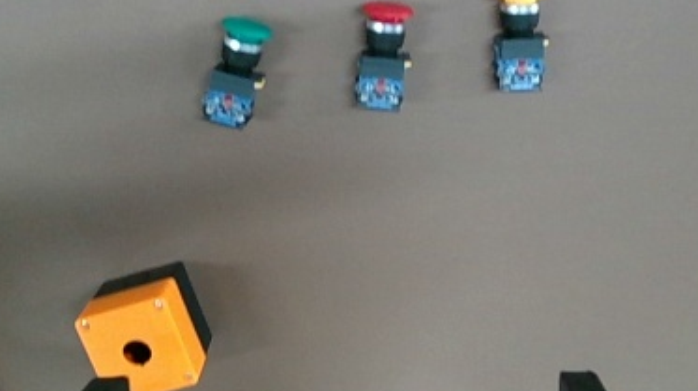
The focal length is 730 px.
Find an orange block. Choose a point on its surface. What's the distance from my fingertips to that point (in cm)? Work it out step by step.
Where the fingertips would meet: pixel (345, 386), depth ≈ 16.4 cm
Orange block: pixel (141, 330), depth ≈ 54.1 cm
Ahead = object depth - fingertip depth = 54.1 - 16.4 = 37.7 cm
Right of the fingertips ≈ -17.8 cm
Down from the fingertips ≈ 9.6 cm
Distance = sqrt(ahead^2 + right^2 + down^2) = sqrt(37.7^2 + (-17.8)^2 + 9.6^2) = 42.8 cm
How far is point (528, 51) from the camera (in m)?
0.54
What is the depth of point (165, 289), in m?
0.55
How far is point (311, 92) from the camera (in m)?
0.56
